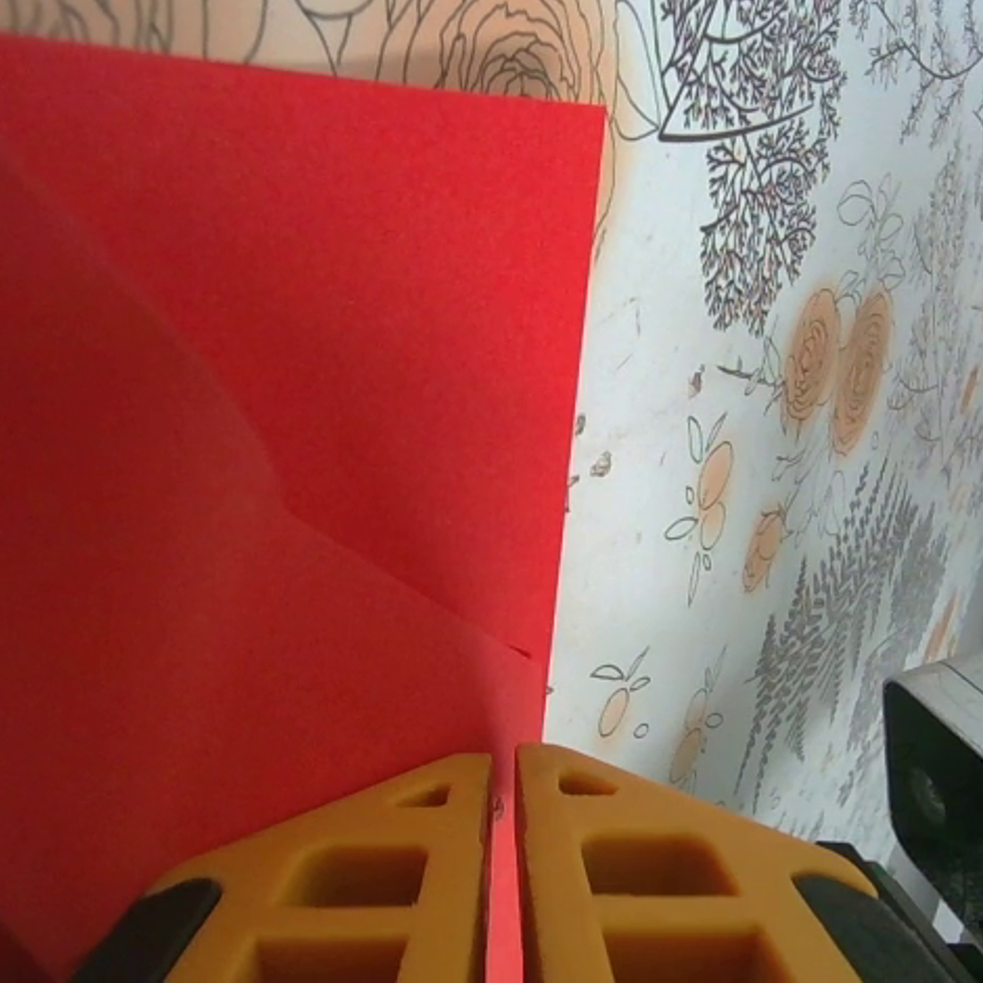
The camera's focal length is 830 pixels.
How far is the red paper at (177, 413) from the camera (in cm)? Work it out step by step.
Real size: about 5.9 cm
Edges: (126, 903), (214, 66)
Apparent size = sqrt((214 - 126)^2 + (903 - 66)^2) = 842 px
Distance from the camera = focal length * real size / apparent size = 830 * 5.9 / 842 = 5.8 cm
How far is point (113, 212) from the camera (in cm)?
5.0
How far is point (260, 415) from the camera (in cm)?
6.3
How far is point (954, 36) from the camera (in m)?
0.185
